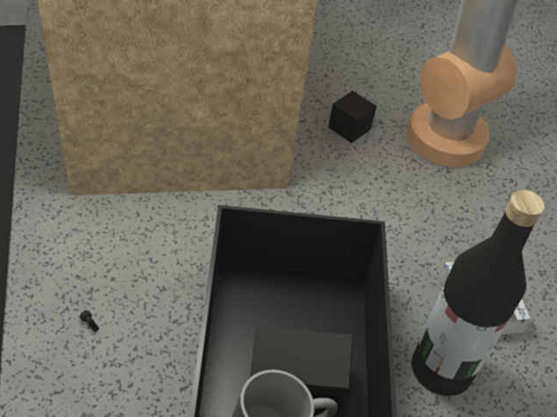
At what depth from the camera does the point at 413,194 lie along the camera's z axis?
3.603 ft

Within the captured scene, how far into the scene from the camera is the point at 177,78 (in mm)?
905

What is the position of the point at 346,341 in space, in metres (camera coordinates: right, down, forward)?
(0.074, 0.145, 0.814)

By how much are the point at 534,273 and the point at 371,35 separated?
1.806 feet

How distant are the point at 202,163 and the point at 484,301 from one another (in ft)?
1.447

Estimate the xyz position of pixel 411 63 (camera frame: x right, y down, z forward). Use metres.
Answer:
(0.231, -0.252, 1.307)

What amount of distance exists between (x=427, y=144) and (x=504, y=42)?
18.7cm

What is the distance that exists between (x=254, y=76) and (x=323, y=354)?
34.7 cm

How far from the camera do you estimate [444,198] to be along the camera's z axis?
1098 mm

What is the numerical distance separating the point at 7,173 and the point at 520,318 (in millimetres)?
1792

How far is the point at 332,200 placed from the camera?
1075mm

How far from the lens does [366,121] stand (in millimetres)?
1151

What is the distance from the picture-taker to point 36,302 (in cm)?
91.4

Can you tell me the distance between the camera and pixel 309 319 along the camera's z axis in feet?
3.061

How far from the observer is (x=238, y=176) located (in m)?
1.050

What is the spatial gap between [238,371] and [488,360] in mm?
308

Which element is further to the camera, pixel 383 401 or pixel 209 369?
pixel 209 369

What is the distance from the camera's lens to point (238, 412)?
2.494 feet

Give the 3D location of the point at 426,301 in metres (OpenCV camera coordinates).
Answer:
(0.191, 0.120, 0.973)
